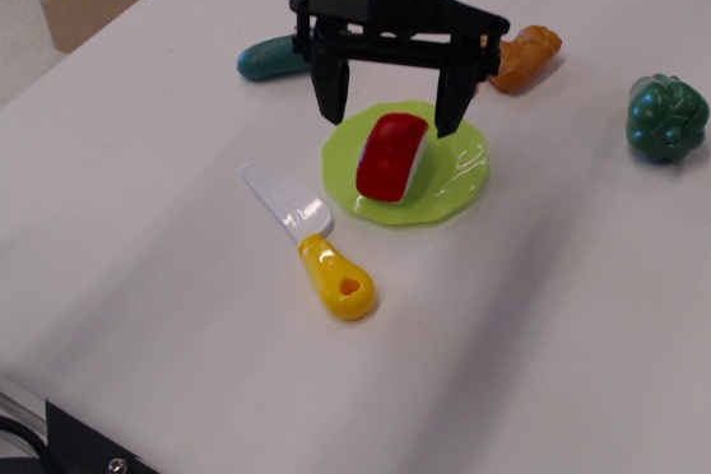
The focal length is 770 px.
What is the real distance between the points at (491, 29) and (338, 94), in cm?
8.2
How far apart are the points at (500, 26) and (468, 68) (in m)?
0.024
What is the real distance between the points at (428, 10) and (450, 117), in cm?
6.3
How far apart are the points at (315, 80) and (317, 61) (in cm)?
1.3
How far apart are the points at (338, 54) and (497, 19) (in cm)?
7.7
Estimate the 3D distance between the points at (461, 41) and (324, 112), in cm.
8.0
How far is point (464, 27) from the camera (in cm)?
35.9
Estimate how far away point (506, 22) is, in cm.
36.4
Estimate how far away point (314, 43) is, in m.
0.364
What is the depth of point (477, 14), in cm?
36.6
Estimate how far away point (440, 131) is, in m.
0.398
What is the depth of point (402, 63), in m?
0.378
